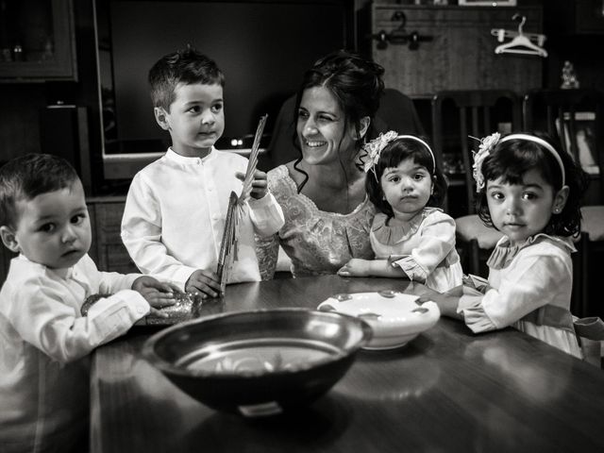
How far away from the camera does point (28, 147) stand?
13.2 ft

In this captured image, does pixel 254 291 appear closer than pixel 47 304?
No

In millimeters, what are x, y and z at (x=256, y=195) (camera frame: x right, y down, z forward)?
(-118, -79, 1709)

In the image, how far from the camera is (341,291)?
152cm

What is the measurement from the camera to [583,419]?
827 mm

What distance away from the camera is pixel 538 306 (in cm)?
128

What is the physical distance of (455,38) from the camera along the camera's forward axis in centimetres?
397

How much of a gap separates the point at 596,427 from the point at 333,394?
329mm

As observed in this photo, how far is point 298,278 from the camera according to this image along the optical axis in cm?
167

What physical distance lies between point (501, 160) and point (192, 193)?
807 millimetres

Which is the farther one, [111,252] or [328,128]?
[111,252]

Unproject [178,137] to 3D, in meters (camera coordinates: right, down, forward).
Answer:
(-0.33, -0.24, 1.79)

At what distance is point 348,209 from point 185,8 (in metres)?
2.26

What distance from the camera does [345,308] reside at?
3.87 feet

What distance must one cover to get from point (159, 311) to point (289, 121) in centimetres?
189

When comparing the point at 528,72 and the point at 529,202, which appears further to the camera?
the point at 528,72

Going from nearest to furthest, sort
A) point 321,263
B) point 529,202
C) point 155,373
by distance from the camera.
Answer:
point 155,373, point 529,202, point 321,263

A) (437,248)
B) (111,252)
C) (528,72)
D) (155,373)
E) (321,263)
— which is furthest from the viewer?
(528,72)

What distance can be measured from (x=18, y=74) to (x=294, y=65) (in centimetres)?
156

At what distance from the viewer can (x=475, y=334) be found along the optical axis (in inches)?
46.8

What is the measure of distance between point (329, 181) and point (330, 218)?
6.2 inches

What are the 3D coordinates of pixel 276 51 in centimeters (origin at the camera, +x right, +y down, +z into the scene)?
(-15, -105, 400)

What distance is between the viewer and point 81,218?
4.01 ft
